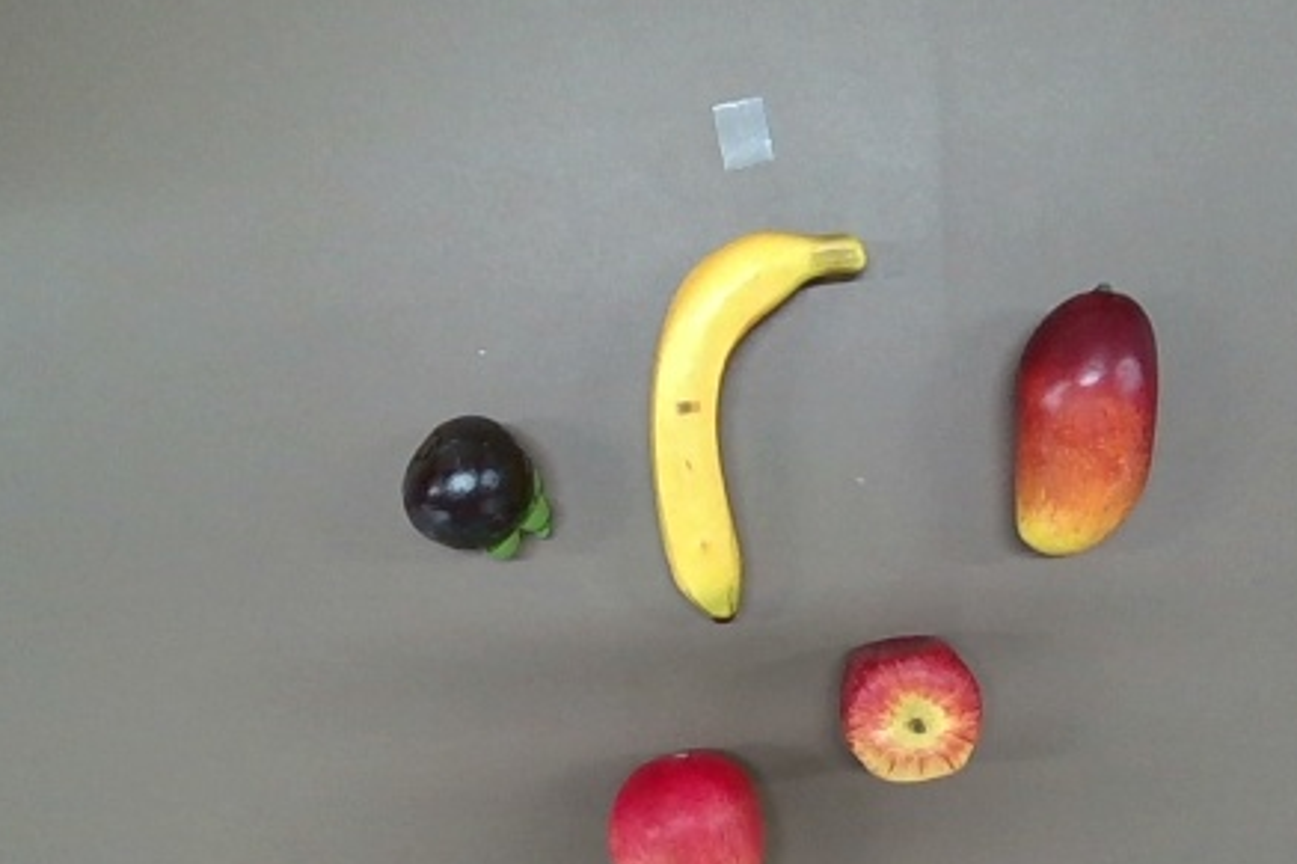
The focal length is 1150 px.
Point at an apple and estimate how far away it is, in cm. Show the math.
Pixel: (912, 696)
Edges: (911, 636), (911, 782)
Span in pixels = 782 − 636 = 146 px
Actual span ≈ 6.8 cm
Distance from the camera = focal length × actual span / span in pixels = 1150 × 6.8 / 146 = 53.6 cm
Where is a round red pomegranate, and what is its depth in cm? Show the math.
Pixel: (687, 820)
Edges: (609, 840), (764, 840)
Span in pixels = 764 − 609 = 155 px
Actual span ≈ 7.4 cm
Distance from the camera = focal length × actual span / span in pixels = 1150 × 7.4 / 155 = 54.9 cm
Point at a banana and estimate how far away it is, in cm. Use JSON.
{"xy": [746, 280], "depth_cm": 52.0}
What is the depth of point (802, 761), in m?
0.594
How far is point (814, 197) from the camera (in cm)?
54.6
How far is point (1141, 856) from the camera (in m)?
0.599
